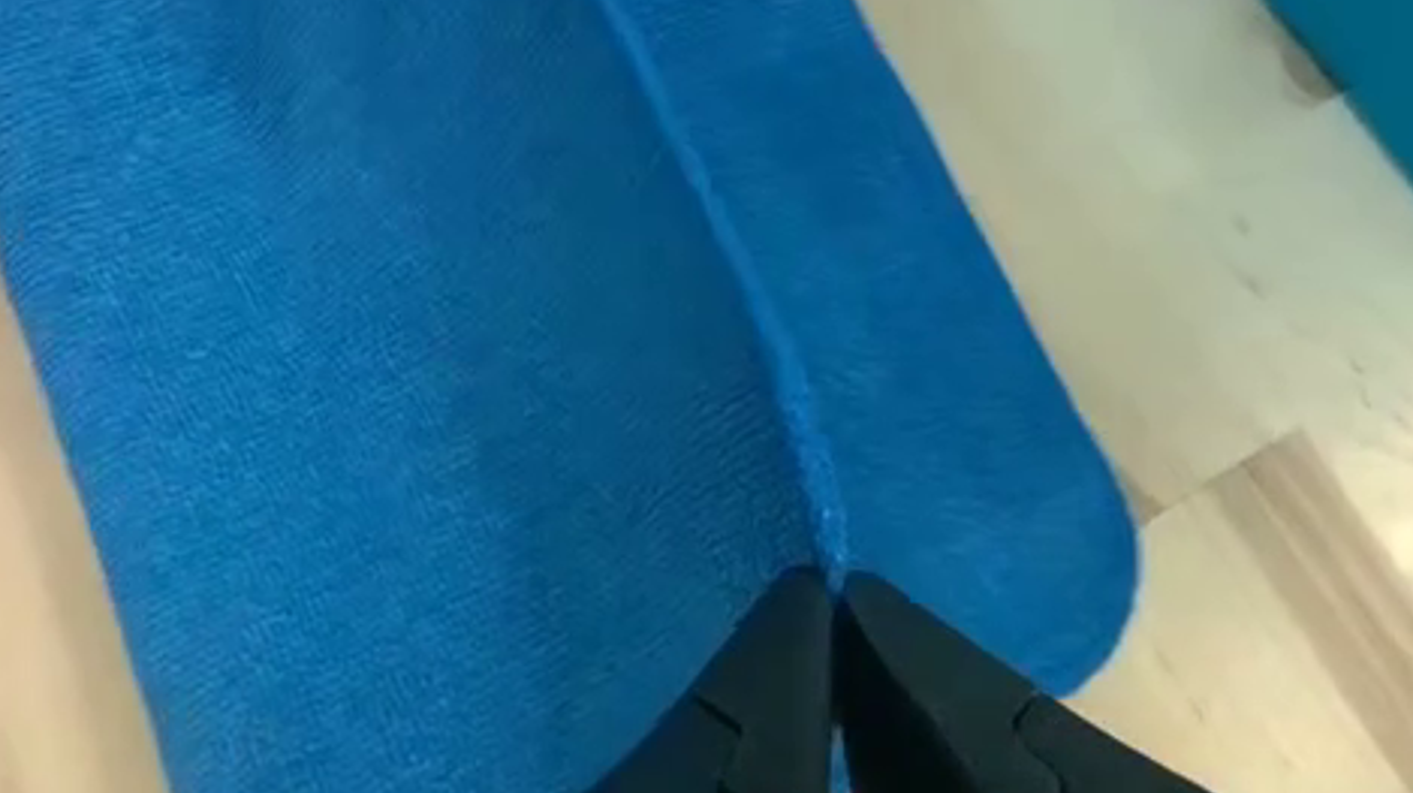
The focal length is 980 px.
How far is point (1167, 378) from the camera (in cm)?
16.2
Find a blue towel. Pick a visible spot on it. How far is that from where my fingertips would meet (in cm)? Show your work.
Where the fingertips would meet: pixel (856, 612), depth ≈ 10.9 cm
Blue towel: pixel (519, 312), depth ≈ 16.3 cm
Forward = object depth − fingertip depth = 16.3 − 10.9 = 5.4 cm
Right of the fingertips ≈ -5.1 cm
Down from the fingertips ≈ -4.1 cm
Straight-line distance = √(forward² + right² + down²) = √(5.4² + (-5.1)² + (-4.1)²) = 8.5 cm
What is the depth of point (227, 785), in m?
0.149
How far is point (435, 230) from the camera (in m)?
0.167
